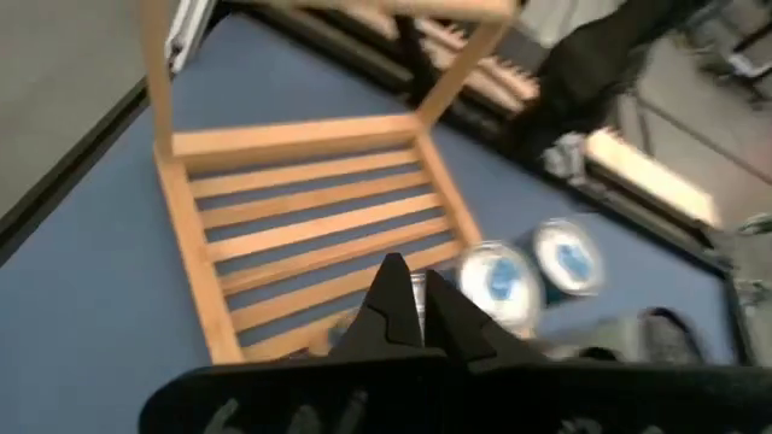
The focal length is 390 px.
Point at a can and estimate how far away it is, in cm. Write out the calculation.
Pixel: (499, 281)
Endpoints: (467, 252), (539, 312)
Span in pixels = √((539 - 467)² + (312 - 252)²) = 94 px
Real span ≈ 5.1 cm
Distance = focal length × real span / span in pixels = 390 × 5.1 / 94 = 21.2 cm
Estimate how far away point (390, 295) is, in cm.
7.8
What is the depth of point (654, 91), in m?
2.830
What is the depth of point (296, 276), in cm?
29.6
